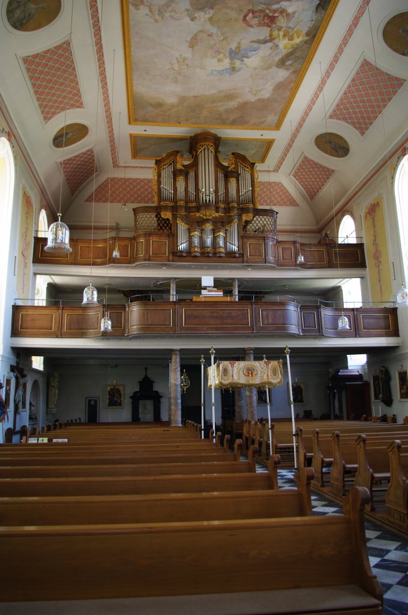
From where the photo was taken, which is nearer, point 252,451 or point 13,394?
point 252,451

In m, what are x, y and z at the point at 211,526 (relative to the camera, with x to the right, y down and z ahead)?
(0.04, 1.23, 2.65)

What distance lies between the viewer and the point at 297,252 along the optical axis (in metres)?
18.0

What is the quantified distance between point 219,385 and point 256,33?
9870 mm

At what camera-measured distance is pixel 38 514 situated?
129 inches

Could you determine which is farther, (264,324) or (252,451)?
(264,324)

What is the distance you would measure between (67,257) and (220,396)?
9274 mm

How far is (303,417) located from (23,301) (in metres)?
12.8

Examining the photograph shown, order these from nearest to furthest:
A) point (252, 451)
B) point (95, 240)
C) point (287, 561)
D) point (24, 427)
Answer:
point (287, 561) < point (252, 451) < point (24, 427) < point (95, 240)

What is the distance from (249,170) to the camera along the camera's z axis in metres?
18.3

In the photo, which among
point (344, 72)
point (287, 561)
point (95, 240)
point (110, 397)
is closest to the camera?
point (287, 561)

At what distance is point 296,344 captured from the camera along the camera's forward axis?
651 inches

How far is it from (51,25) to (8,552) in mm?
12558

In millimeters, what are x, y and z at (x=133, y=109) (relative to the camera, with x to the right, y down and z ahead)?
(-2391, -6706, 16031)

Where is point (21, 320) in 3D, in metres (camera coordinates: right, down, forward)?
(-5.77, 0.41, 14.94)

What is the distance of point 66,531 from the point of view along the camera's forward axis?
258cm

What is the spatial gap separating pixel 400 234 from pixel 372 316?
291cm

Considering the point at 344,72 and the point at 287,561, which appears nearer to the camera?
the point at 287,561

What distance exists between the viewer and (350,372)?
741 inches

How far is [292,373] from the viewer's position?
2206 cm

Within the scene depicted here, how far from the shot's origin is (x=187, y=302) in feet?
52.3

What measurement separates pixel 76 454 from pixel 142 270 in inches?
451

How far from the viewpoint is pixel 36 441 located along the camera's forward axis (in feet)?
32.0
